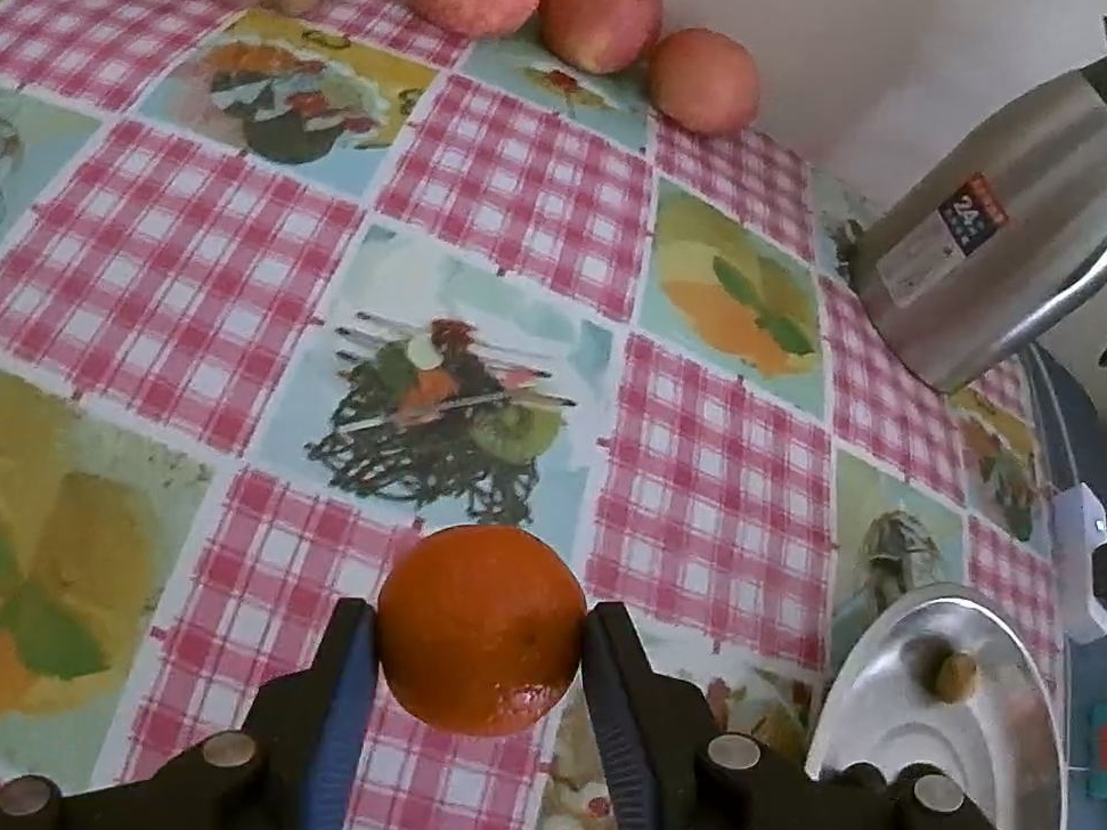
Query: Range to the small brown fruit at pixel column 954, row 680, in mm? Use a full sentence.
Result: The small brown fruit at pixel column 954, row 680 lies at roughly 267 mm from the camera.
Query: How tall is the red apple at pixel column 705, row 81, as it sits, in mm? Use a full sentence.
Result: The red apple at pixel column 705, row 81 stands 56 mm high.
